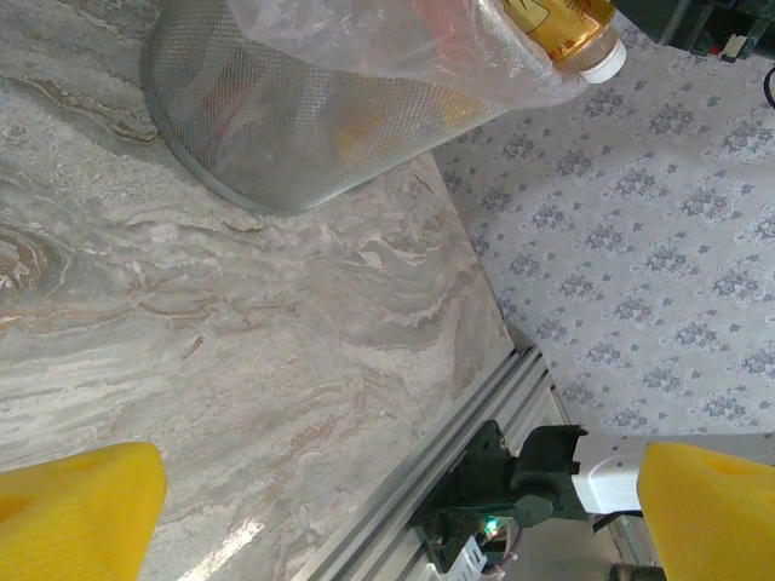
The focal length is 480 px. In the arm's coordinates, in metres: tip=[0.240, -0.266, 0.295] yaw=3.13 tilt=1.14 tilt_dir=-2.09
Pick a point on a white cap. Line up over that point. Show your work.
White cap: at (604, 67)
Spot straight below the gripper: (39, 507)
Error right in the picture: about 0.168 m
Error up in the picture: about 0.254 m
Picture right, in the arm's axes = (cos(yaw), sin(yaw)) = (cos(3.13), sin(3.13)) = (-1.000, 0.012)
Picture up, in the arm's axes = (-sin(yaw), cos(yaw)) = (-0.012, -1.000)
Move = error right * picture right + error up * picture up = 0.168 * (-1.000, 0.012) + 0.254 * (-0.012, -1.000) = (-0.171, -0.252) m
New position = tip + move = (0.240, -0.266) + (-0.171, -0.252) = (0.069, -0.518) m
Length of the move = sqrt((-0.171)^2 + (-0.252)^2) = 0.305 m
Lined up already (within 0.02 m)? 0.305 >= 0.02, so no
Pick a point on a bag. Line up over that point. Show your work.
Bag: at (400, 49)
Spot straight below the gripper: (39, 507)
Error right in the picture: about 0.056 m
Error up in the picture: about 0.231 m
Picture right, in the arm's axes = (cos(yaw), sin(yaw)) = (cos(3.13), sin(3.13)) = (-1.000, 0.012)
Picture up, in the arm's axes = (-sin(yaw), cos(yaw)) = (-0.012, -1.000)
Move = error right * picture right + error up * picture up = 0.056 * (-1.000, 0.012) + 0.231 * (-0.012, -1.000) = (-0.059, -0.230) m
New position = tip + move = (0.240, -0.266) + (-0.059, -0.230) = (0.181, -0.496) m
Length of the move = sqrt((-0.059)^2 + (-0.230)^2) = 0.237 m
Lined up already (within 0.02 m)? 0.237 >= 0.02, so no
